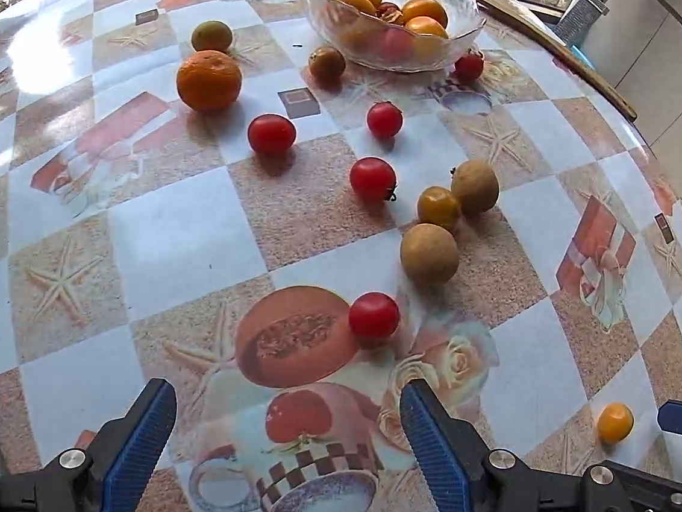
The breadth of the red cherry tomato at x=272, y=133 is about 2.4 centimeters.
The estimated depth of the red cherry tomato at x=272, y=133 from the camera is 16.9 centimeters.
